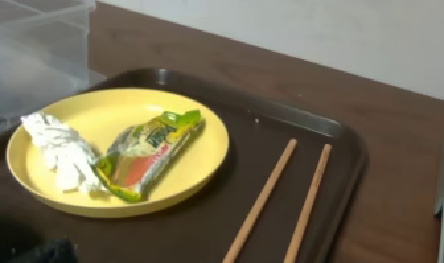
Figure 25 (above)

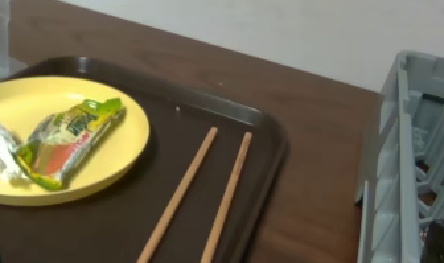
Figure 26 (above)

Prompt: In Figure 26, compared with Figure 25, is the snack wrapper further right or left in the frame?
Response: Left

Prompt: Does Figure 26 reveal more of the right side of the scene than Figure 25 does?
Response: Yes

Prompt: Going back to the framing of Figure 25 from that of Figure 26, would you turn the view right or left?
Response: Left

